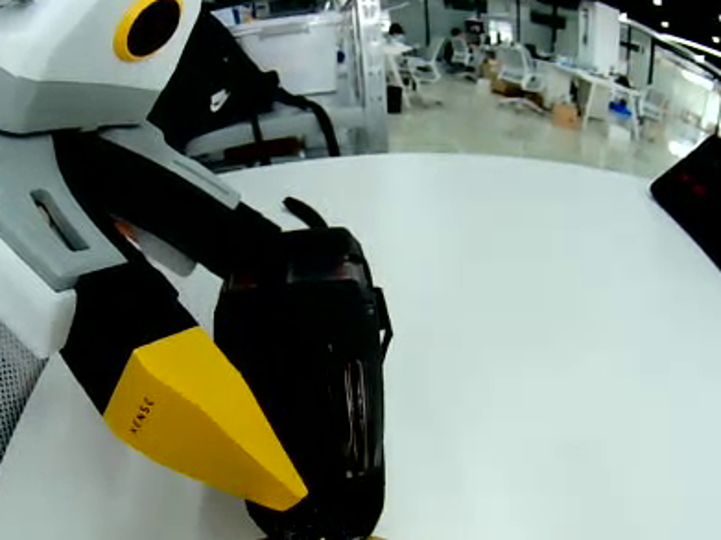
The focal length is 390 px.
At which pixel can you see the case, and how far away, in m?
(318,356), 0.098 m

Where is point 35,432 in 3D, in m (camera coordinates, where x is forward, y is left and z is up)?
(0.147, 0.180, -0.081)

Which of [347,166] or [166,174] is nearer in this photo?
[166,174]

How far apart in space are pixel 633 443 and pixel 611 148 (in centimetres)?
379.9

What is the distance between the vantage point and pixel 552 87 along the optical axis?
365.9cm

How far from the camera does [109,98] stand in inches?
3.88

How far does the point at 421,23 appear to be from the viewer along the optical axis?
14.986ft

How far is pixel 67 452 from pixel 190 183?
14.7cm

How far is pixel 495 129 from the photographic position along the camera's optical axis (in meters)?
3.02

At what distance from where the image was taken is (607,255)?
0.893 feet

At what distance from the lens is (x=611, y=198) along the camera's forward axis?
367 mm

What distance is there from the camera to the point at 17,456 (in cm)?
13.3

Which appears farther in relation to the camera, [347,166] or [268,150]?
[268,150]

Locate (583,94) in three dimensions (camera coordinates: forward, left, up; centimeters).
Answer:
(345.6, -241.7, 201.3)

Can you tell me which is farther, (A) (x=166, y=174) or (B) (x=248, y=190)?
(B) (x=248, y=190)

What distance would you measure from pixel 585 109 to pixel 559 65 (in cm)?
63.5

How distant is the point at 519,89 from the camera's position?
3.90 meters

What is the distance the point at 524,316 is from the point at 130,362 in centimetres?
20.5
